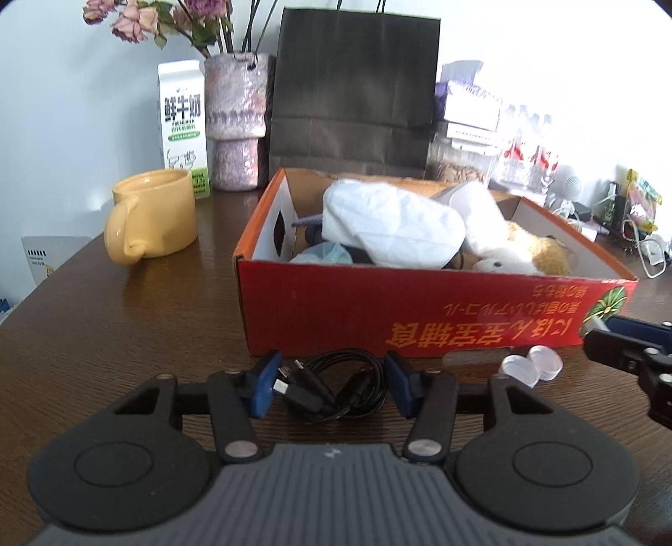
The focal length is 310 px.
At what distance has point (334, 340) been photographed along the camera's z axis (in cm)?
18.5

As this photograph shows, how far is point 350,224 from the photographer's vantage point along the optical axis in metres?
0.199

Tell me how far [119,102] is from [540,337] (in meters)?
0.835

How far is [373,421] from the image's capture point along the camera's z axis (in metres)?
0.157

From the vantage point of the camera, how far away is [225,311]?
0.233 meters

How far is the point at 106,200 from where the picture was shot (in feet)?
2.035

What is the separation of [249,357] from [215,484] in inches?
5.94

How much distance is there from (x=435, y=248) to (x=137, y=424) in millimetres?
197

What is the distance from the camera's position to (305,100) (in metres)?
0.432

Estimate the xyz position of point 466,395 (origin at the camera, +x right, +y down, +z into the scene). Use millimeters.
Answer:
(44, 38, 92)

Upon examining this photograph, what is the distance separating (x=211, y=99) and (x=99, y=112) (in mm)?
382

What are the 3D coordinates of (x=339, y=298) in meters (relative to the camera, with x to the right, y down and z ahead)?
(0.003, 0.010, 0.166)

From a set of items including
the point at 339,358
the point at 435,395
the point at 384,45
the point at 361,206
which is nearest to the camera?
the point at 435,395

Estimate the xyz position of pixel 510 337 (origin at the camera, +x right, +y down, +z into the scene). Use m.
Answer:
(0.125, 0.040, 0.195)

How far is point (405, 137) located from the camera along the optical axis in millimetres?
450

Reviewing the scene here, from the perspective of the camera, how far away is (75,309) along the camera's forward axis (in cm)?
21.2

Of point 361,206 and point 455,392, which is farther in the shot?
point 361,206

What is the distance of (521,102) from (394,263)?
58.2 cm

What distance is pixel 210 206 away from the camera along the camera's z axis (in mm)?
441

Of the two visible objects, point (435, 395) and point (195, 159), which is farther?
point (195, 159)

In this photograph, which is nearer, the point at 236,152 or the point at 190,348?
the point at 190,348

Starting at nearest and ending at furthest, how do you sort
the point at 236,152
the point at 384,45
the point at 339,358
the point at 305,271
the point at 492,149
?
1. the point at 305,271
2. the point at 339,358
3. the point at 384,45
4. the point at 492,149
5. the point at 236,152

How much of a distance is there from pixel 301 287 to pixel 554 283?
16.2 cm
